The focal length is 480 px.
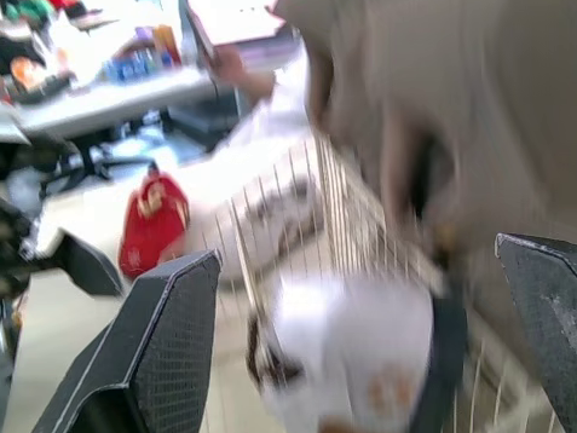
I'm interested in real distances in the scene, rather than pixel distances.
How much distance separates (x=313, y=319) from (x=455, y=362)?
0.161 ft

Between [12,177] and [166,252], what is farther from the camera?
[166,252]

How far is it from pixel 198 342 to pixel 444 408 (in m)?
0.092

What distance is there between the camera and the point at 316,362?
6.20 inches

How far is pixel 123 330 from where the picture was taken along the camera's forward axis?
6.9cm

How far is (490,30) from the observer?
4.92 inches

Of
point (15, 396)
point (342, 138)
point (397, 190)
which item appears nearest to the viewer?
point (397, 190)

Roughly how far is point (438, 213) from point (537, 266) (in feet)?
0.281

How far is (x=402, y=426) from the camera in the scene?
0.141m

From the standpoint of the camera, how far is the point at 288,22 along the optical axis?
24.5cm

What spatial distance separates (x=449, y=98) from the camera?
0.131 metres

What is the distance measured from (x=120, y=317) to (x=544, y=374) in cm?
7.3

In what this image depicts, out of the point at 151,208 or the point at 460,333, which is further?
the point at 151,208

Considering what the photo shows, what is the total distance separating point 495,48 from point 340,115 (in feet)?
0.428

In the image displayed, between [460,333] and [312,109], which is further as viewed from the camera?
[312,109]

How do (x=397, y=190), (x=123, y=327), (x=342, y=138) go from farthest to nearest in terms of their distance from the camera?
(x=342, y=138) > (x=397, y=190) > (x=123, y=327)

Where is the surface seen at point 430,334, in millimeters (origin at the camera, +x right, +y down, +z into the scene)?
(46, 38, 150)

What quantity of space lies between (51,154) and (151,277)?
27.5cm

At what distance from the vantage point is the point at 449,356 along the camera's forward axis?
0.484 feet

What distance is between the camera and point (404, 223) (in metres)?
0.188

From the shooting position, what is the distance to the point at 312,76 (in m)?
0.295

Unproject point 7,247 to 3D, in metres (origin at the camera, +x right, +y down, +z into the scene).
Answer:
(-0.170, 0.019, 0.299)

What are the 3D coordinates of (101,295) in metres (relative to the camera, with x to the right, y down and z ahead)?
(-0.111, 0.047, 0.287)
